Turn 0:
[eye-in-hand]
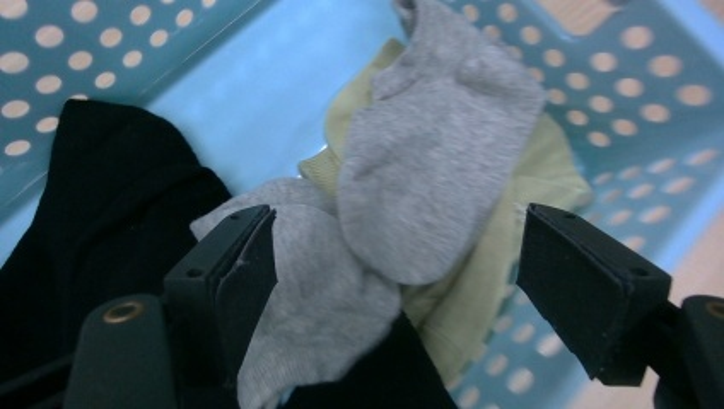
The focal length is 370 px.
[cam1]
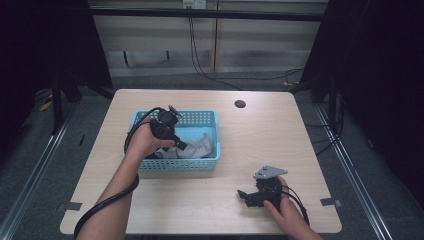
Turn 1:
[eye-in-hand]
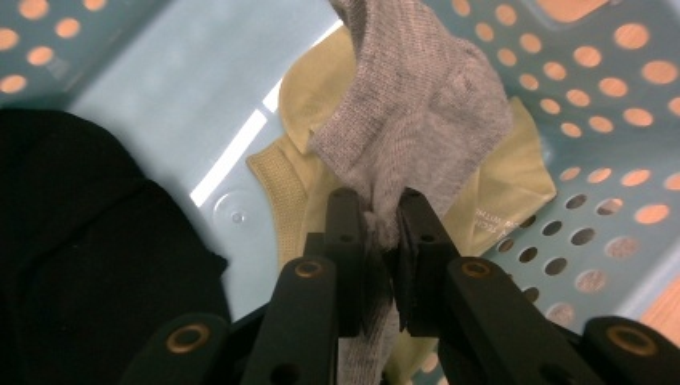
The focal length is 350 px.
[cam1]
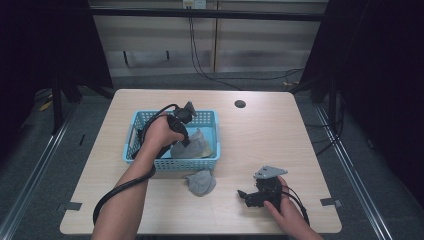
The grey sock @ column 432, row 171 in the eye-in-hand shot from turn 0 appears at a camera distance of 16 cm.
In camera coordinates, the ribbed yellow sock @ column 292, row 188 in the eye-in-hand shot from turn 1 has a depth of 16 cm.
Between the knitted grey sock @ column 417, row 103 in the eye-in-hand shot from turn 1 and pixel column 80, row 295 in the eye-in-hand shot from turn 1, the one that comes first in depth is the knitted grey sock @ column 417, row 103 in the eye-in-hand shot from turn 1.
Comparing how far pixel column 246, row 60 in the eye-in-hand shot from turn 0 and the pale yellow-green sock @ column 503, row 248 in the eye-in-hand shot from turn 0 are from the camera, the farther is pixel column 246, row 60 in the eye-in-hand shot from turn 0.
